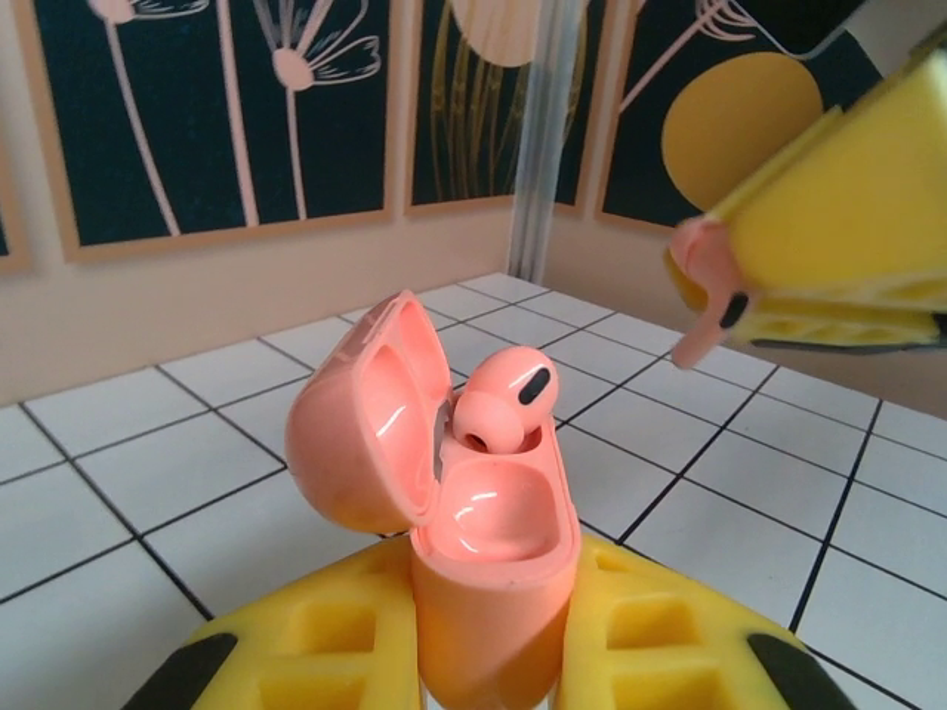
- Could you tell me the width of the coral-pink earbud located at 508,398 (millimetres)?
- 14 mm.
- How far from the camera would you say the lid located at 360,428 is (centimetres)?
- 6.2 cm.
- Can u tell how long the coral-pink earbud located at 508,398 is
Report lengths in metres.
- 0.020 m.
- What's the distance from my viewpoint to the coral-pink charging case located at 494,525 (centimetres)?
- 7.7 cm.
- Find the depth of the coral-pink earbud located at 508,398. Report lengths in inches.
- 3.8 in.
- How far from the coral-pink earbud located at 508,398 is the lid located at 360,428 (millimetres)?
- 38 mm.
